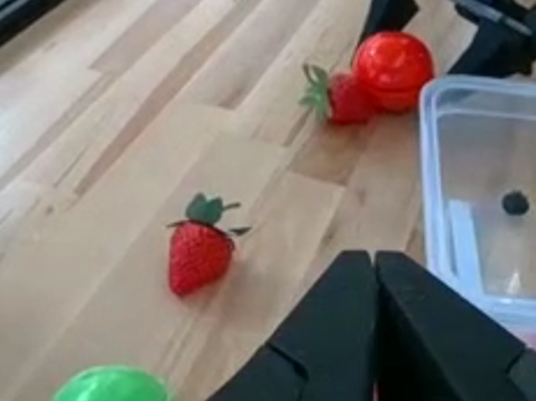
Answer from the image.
Q1. To move the red tomato @ (395, 61) toward the middle of the image, do I slide it right or left?
A1. Left.

Q2. If this photo were mirrored left-to-right, would the strawberry @ (200, 256) then appear to the right of the red tomato @ (395, 61)?
A2. Yes.

